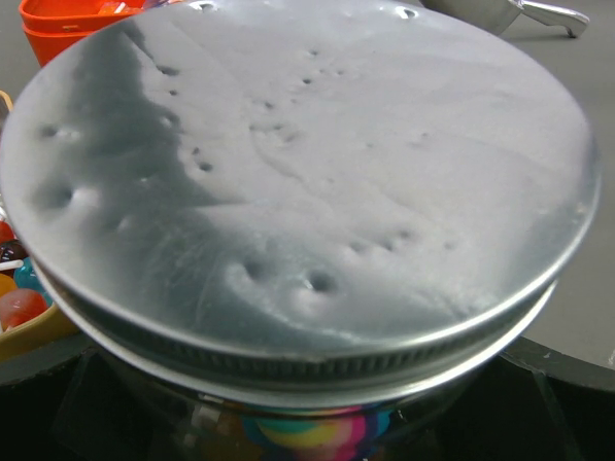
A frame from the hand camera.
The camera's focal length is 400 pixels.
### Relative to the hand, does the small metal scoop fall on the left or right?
right

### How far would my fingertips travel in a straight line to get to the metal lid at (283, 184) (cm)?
approx. 10.3 centimeters

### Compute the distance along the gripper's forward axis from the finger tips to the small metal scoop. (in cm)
approx. 24.5 centimeters

